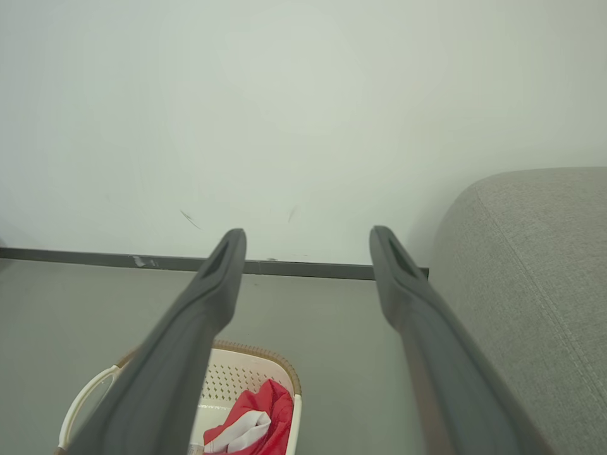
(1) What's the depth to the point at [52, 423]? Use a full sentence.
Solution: The z-distance from the camera to the point at [52, 423] is 537 millimetres.
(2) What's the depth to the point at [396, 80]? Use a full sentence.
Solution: The z-distance from the camera to the point at [396, 80] is 510 millimetres.
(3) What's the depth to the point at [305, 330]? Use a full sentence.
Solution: The z-distance from the camera to the point at [305, 330] is 678 millimetres.
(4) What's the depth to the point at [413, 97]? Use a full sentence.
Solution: The z-distance from the camera to the point at [413, 97] is 521 millimetres.
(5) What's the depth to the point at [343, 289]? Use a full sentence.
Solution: The z-distance from the camera to the point at [343, 289] is 772 millimetres.
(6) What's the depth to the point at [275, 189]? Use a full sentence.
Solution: The z-distance from the camera to the point at [275, 189] is 667 millimetres.
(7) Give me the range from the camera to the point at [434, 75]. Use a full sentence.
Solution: The distance between the camera and the point at [434, 75] comes out to 497 millimetres.
